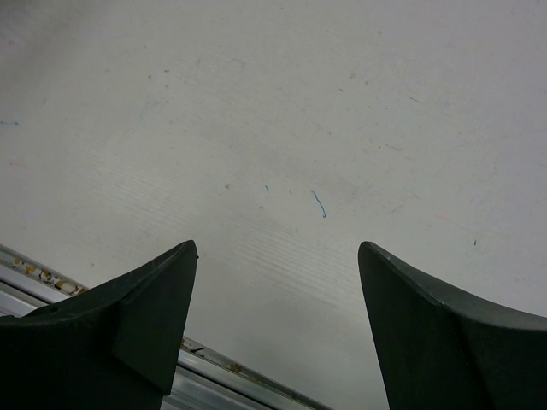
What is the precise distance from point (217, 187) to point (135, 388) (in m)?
0.19

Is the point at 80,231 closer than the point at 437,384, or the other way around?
the point at 437,384

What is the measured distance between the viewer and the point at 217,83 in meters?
0.30

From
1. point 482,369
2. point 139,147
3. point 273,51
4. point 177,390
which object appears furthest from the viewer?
point 273,51

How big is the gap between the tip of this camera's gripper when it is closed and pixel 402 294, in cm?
6.4

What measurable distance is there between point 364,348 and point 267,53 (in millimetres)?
268

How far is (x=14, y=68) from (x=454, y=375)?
37.1 cm

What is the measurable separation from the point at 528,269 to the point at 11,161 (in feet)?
1.40

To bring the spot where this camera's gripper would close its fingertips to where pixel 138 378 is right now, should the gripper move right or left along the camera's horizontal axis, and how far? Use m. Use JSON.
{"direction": "left", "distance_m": 0.037}

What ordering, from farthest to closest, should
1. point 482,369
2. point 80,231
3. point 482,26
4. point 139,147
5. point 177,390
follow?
1. point 482,26
2. point 139,147
3. point 80,231
4. point 177,390
5. point 482,369

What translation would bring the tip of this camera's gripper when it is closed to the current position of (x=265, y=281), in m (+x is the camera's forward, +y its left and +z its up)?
(0.102, 0.010, -0.035)

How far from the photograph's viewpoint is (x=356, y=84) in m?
0.31

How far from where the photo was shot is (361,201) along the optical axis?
279mm

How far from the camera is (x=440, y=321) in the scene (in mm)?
75

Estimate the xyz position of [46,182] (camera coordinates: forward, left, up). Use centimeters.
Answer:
(25.7, 18.1, 2.2)

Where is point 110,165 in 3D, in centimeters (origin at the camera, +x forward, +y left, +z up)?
(26.6, 13.5, 3.6)

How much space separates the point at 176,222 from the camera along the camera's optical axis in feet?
0.85

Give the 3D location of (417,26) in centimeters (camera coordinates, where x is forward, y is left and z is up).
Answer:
(34.4, -14.2, 19.1)

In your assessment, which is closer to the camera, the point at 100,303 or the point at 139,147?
the point at 100,303

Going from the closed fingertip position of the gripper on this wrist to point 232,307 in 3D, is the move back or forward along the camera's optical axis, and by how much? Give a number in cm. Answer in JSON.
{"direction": "forward", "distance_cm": 9.4}

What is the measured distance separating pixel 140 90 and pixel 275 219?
0.16m

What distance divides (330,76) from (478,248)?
19.9 cm

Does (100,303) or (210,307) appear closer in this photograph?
(100,303)

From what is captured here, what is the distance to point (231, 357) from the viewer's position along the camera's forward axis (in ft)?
0.77

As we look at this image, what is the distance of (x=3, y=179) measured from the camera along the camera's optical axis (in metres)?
0.25

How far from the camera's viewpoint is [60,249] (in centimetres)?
24.3

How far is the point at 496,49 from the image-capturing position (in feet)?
1.13
